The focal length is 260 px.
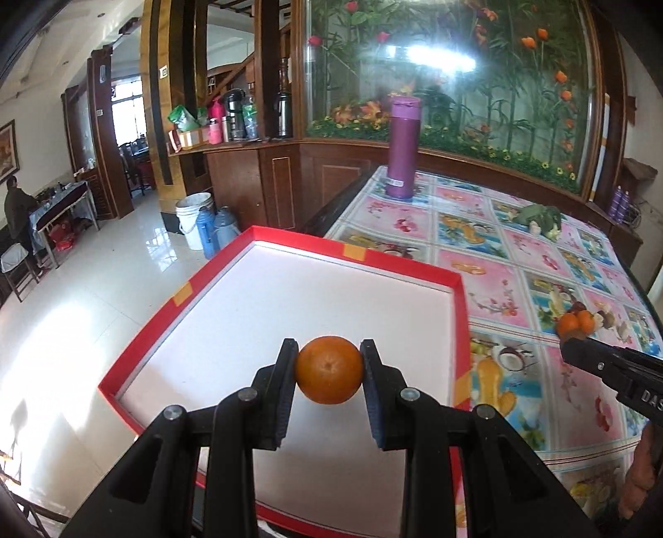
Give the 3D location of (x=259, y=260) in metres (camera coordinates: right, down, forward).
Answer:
(-0.082, -0.024, 0.295)

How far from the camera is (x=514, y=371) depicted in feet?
0.61

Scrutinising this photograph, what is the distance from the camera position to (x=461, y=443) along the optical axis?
62 mm

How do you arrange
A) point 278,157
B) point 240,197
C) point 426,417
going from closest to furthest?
point 426,417
point 278,157
point 240,197

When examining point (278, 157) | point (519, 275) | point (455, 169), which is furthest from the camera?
point (278, 157)

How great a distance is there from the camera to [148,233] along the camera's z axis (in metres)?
2.04

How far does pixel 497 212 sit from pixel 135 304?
6.022ft

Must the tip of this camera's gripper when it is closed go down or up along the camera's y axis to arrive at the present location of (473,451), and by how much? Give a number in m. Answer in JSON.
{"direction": "down", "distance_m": 0.016}

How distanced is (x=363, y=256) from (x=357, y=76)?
1.31 meters

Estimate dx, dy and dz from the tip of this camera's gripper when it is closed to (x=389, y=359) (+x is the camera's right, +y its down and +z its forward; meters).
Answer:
(0.050, 0.032, 0.070)

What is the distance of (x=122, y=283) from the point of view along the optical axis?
1.44m

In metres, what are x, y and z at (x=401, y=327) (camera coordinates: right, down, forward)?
(0.067, 0.045, 0.227)

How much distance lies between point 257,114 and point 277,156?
1.081 ft

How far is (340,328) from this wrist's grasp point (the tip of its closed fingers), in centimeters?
9.5

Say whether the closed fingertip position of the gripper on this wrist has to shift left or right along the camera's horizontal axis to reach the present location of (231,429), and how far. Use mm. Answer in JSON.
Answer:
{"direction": "left", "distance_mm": 28}

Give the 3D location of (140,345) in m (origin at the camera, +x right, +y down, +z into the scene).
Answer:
(-0.161, 0.056, 0.169)

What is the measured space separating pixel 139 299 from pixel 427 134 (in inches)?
78.30

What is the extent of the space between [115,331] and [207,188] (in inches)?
52.71

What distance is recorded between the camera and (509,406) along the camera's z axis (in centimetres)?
15.9

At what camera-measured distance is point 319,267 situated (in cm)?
28.9

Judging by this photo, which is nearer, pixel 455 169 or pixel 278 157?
pixel 455 169

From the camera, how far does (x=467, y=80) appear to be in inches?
34.28

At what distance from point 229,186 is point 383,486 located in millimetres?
1663

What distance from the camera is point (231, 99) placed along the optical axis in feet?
4.28

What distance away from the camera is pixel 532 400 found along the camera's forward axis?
157mm
